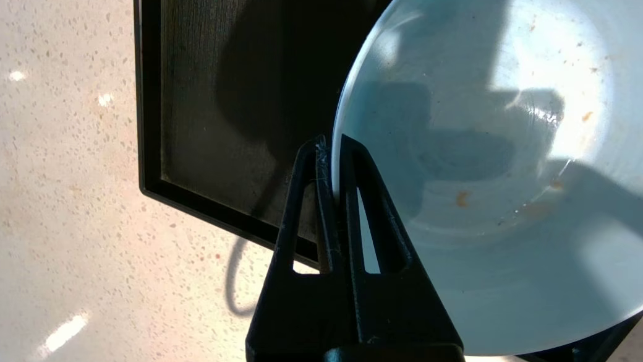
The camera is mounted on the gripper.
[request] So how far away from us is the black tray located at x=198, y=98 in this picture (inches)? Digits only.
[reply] 8.4
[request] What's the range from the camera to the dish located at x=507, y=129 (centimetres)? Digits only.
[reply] 15.2
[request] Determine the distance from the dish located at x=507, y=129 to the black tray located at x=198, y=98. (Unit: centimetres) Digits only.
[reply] 15.1
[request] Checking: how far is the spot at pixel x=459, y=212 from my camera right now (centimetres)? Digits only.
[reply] 16.6
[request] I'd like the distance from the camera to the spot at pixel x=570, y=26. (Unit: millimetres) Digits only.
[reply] 132
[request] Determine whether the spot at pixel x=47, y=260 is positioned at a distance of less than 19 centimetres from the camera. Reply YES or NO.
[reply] NO
